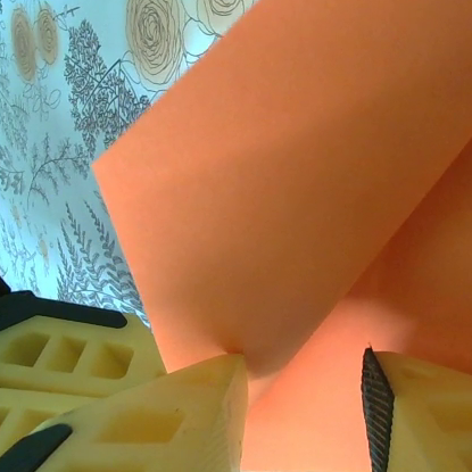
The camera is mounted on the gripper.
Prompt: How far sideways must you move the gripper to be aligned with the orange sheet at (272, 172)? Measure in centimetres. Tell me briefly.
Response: 0.6cm left.

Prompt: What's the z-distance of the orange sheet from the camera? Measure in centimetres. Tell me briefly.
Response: About 7.8cm from the camera.

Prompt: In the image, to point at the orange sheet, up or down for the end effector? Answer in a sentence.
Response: Nudge it up.

